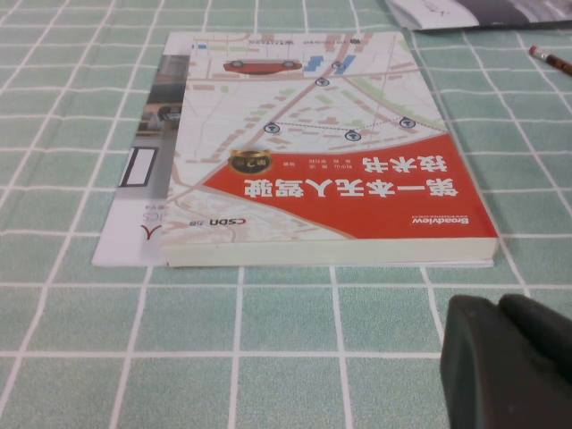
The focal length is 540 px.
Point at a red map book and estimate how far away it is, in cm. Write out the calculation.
Position in the image: (313, 152)
Endpoints: (176, 152), (457, 148)
Size in pixels = √((457 − 176)² + (152 − 148)²) = 281 px
Physical size ≈ 18.1 cm
Depth = focal length × physical size / size in pixels = 540 × 18.1 / 281 = 34.8 cm
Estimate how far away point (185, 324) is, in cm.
27.4
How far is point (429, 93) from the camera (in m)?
0.405
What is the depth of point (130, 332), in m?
0.273
